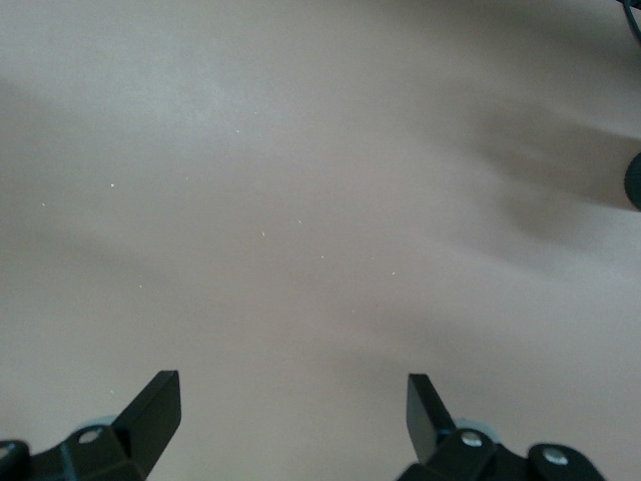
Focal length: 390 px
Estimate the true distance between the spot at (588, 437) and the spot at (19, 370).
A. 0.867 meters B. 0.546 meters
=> A. 0.867 meters
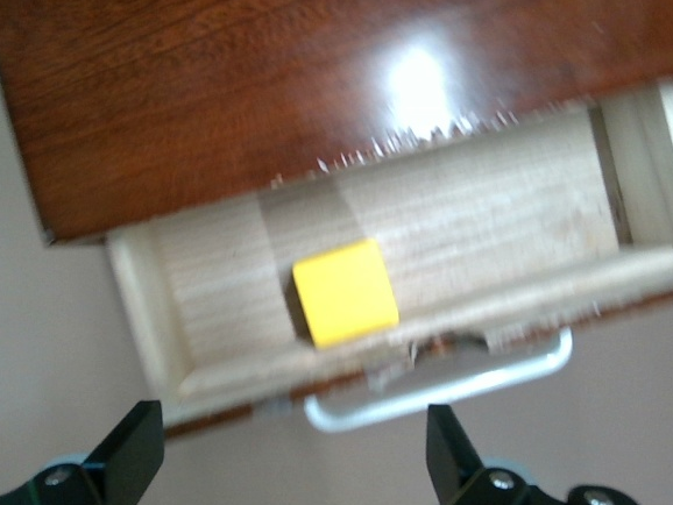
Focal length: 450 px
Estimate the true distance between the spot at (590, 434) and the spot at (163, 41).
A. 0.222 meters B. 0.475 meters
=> B. 0.475 meters
